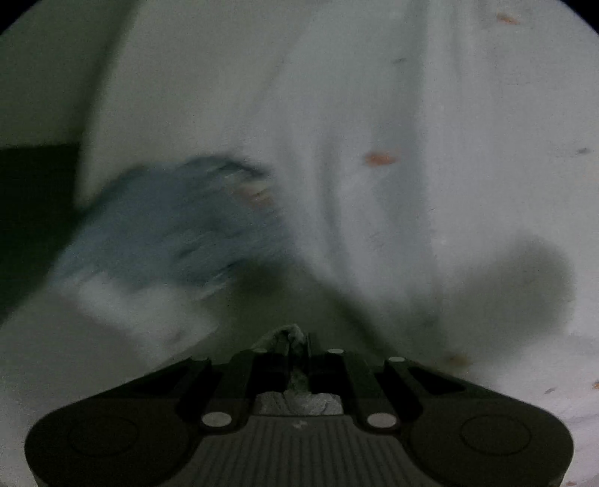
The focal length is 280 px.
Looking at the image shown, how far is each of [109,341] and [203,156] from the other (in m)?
0.384

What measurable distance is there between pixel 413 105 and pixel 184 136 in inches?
18.63

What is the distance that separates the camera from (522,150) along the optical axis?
0.400 m

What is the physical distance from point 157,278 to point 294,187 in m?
0.431

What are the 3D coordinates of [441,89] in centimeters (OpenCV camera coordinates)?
(29.7, -38.0, 45.1)

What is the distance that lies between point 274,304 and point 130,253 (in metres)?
0.292

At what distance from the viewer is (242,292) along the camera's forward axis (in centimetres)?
51.3

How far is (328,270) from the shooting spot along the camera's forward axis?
0.679 meters

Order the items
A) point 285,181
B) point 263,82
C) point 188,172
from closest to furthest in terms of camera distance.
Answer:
point 188,172 < point 263,82 < point 285,181

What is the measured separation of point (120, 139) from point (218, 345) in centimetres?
36.6

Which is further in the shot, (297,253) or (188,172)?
(297,253)

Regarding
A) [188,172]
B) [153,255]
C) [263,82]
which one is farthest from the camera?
[263,82]

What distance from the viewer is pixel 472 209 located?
477 mm

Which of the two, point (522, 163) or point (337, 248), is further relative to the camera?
point (337, 248)

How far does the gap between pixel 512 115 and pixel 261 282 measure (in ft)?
2.112

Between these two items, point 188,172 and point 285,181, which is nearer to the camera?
point 188,172

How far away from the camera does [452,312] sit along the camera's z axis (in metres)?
0.523

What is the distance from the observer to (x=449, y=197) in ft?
1.617

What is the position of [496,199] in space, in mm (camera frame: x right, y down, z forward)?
(390, -139, 450)

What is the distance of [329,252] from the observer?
2.183 ft

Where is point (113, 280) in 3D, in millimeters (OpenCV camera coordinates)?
(-253, 16, 315)

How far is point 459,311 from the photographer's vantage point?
517mm

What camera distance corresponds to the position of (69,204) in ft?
1.081
